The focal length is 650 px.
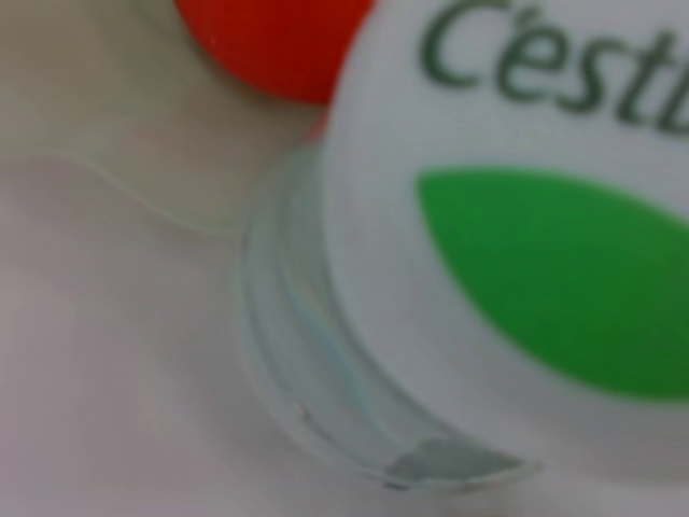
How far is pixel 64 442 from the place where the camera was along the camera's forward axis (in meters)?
0.20

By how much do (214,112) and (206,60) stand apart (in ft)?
0.06

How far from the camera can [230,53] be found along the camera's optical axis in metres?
0.18

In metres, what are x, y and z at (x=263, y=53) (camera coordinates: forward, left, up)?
(0.176, 0.020, 0.056)

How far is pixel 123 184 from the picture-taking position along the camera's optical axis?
21.1cm

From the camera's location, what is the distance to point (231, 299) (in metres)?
0.21

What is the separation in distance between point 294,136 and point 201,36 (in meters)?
0.04

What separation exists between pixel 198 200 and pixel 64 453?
0.287ft

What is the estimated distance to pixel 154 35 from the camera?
217mm

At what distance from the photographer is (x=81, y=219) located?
0.691ft

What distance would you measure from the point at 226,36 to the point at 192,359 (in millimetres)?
97

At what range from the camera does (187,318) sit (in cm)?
20.7

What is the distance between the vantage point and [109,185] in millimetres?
211

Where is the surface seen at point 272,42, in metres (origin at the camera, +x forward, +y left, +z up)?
(0.172, 0.017, 0.057)

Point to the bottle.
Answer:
(506, 269)
